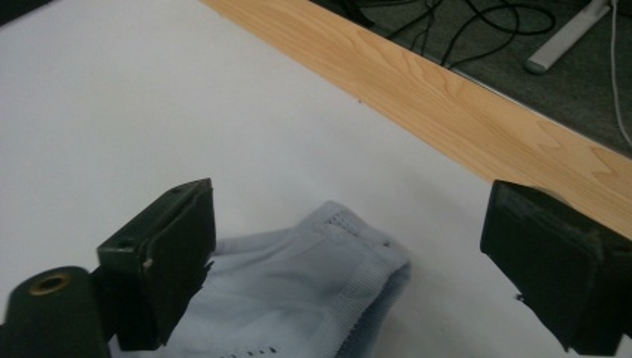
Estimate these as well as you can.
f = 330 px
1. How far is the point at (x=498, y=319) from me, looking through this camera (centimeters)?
~17.6cm
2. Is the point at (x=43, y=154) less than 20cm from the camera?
nope
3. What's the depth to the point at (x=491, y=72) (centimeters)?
~112.9cm
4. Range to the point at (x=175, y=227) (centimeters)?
~7.1cm
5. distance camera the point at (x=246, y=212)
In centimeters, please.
~22.4cm
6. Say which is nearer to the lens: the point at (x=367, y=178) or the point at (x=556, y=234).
the point at (x=556, y=234)
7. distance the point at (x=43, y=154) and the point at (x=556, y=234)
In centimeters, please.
~34.7cm
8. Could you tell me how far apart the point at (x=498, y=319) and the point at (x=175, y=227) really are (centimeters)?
~18.0cm
